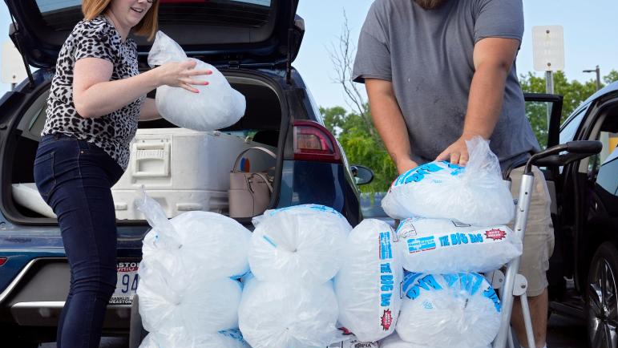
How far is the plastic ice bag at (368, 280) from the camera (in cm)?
233.6
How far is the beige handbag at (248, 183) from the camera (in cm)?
380.7
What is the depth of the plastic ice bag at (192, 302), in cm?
235.7
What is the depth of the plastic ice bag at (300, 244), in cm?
232.8
